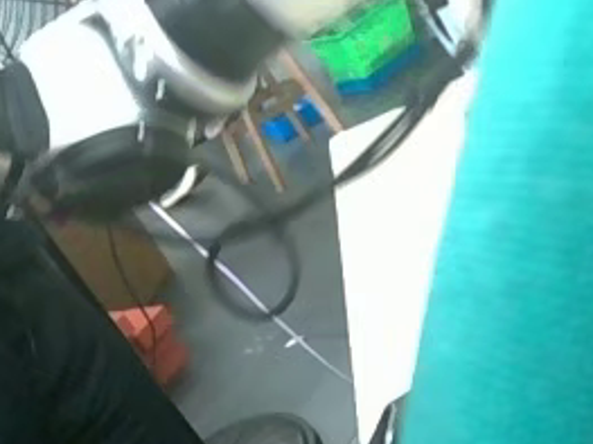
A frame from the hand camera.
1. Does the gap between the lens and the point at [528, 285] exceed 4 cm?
Yes
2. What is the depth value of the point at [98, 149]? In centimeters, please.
Approx. 37.0 cm
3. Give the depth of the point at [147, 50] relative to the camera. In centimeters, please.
Approx. 36.3 cm
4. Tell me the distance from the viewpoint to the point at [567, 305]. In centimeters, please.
Approx. 6.7 cm
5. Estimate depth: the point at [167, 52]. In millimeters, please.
Approx. 360 mm
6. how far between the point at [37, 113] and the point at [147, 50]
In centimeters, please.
Approx. 5.1 cm
